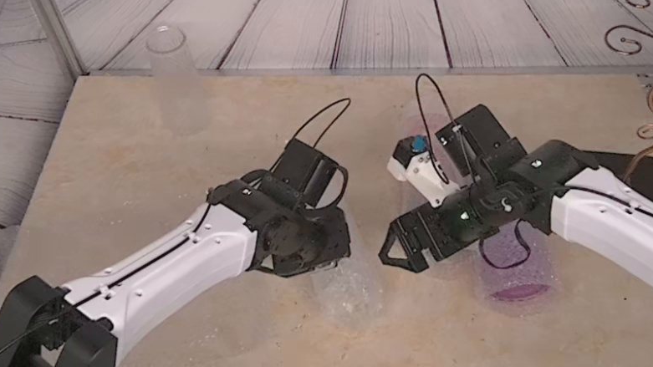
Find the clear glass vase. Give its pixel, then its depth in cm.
(173, 68), 102.4 cm
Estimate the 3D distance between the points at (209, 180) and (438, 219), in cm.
48.2
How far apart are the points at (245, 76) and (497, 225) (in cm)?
69.6
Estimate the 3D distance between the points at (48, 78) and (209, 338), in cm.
61.6
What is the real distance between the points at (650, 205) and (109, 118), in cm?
94.7
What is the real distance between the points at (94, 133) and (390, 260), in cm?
65.6
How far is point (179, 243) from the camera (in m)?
0.547
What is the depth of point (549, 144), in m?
0.634
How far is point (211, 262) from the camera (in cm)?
55.4
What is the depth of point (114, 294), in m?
0.484
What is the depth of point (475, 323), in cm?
91.0
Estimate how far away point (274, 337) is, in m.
0.894
